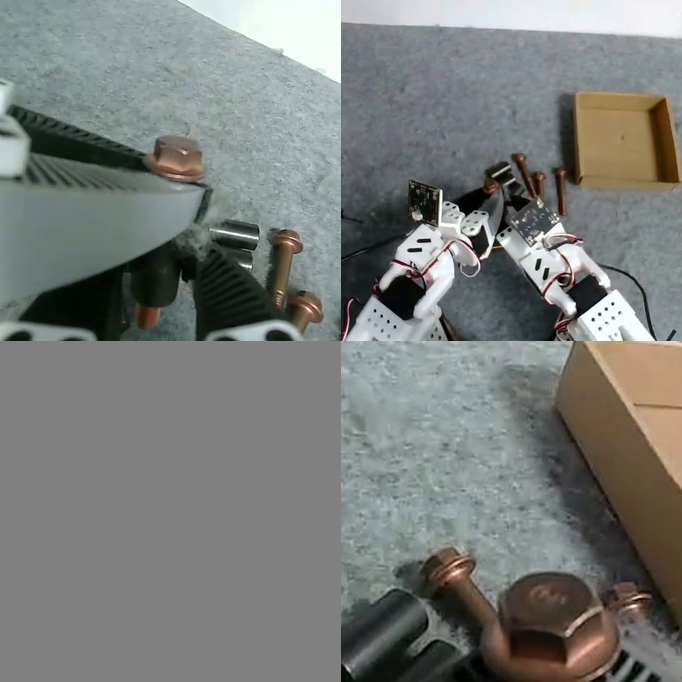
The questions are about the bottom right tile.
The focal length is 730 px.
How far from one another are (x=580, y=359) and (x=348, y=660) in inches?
6.98

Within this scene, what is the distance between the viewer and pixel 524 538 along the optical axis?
0.275 meters

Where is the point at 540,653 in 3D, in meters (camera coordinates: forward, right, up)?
(0.103, 0.004, -0.020)

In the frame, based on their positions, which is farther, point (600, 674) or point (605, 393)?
point (605, 393)

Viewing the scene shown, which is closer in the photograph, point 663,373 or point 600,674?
point 600,674

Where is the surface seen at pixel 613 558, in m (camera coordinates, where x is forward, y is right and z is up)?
(0.281, 0.040, -0.018)

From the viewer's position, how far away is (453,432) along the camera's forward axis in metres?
0.305

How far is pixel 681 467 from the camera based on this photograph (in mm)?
334

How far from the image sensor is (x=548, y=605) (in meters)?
0.105

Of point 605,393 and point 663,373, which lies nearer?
point 605,393

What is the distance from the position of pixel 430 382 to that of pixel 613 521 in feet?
0.329

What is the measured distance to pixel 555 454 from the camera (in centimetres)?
31.4

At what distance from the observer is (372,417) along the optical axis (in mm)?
296

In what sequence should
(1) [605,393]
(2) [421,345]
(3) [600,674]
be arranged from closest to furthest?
1. (3) [600,674]
2. (1) [605,393]
3. (2) [421,345]

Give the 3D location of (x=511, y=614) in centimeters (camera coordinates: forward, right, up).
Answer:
(10.5, 0.0, -1.5)

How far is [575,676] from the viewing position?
10.0cm

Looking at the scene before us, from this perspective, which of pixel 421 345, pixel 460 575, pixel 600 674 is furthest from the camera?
pixel 421 345

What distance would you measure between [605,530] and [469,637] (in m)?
0.081

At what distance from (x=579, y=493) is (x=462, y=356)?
9.2 centimetres

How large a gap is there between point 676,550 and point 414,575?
3.79 inches

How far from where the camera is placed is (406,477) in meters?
0.278

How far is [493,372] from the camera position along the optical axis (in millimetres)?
342

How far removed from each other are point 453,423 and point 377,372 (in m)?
0.040
